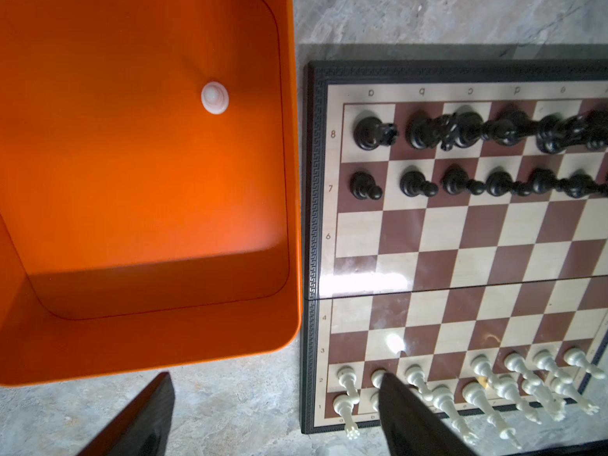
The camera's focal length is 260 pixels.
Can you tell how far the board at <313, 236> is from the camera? 181 mm
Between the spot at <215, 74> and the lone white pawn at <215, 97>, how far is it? 15 mm
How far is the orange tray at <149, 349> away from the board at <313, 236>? 123 mm
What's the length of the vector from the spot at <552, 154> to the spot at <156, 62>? 253 mm
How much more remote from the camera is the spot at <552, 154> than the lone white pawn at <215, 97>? 48 mm
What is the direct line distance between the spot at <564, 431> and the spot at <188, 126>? 513 mm
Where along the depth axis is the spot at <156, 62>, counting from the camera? 141 mm
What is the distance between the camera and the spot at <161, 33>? 138 mm
